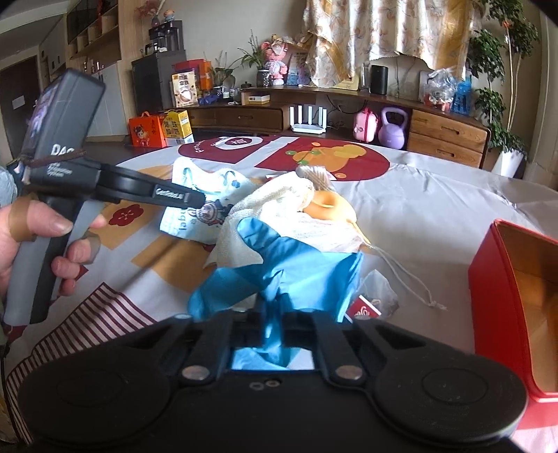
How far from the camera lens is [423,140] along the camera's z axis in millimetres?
1298

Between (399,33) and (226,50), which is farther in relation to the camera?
(226,50)

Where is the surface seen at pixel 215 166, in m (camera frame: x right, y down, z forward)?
(-0.105, -0.128, 0.450)

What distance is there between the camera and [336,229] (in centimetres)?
23.1

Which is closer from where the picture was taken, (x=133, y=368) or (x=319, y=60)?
(x=133, y=368)

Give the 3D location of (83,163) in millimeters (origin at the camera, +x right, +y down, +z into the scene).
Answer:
(-119, -46, 125)

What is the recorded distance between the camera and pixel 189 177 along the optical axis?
0.259m

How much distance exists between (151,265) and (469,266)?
34.2cm

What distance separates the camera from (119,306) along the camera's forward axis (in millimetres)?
200

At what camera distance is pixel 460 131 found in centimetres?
114.2

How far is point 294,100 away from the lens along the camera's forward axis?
5.493 ft

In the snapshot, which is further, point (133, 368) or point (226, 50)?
point (226, 50)

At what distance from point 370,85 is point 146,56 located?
6.396 ft

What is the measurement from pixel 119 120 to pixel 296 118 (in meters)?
2.114

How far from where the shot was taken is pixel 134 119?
210.7 cm

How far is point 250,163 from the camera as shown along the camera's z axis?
0.448 meters

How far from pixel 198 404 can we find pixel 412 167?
50.3 centimetres

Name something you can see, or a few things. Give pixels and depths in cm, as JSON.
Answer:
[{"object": "blue nitrile glove", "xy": [286, 265], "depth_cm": 14.3}, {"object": "red box", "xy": [488, 279], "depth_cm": 16.7}]
